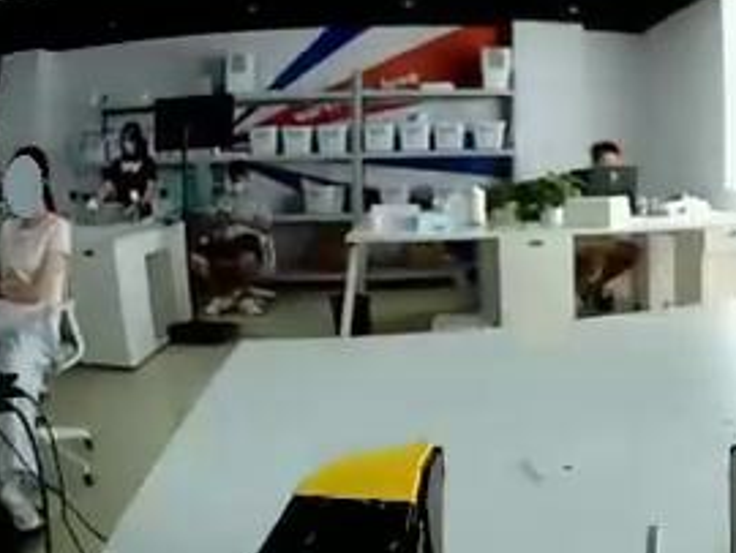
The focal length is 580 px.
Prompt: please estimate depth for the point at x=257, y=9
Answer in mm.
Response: ~4772 millimeters

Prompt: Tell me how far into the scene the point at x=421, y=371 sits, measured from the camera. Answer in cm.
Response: ~92.9 centimeters

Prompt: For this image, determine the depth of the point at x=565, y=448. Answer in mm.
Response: ~616 millimeters

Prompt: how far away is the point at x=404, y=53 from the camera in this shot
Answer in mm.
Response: ~4710 millimeters

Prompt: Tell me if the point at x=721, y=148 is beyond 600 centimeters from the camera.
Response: no

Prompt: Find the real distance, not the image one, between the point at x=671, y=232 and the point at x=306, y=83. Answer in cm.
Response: ~329.1 centimeters

